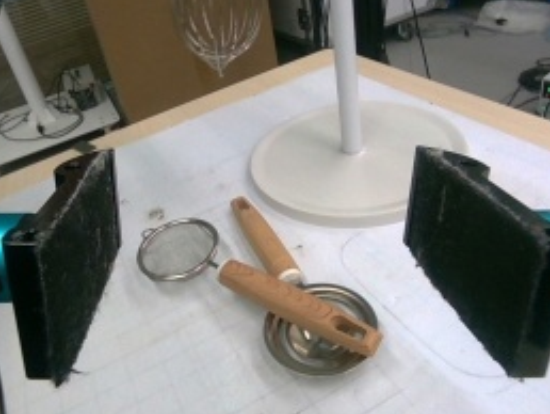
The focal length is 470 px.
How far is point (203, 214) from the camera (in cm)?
45.3
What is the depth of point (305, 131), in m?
0.52
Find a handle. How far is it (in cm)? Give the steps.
Position in the image: (295, 306)
Opposite edges: (220, 268), (378, 347)
Span in pixels = sqrt((378 - 220)^2 + (347 - 268)^2) = 177 px
True span: about 11.8 cm
Depth = focal length * true span / span in pixels = 470 * 11.8 / 177 = 31.3 cm
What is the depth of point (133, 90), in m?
2.02
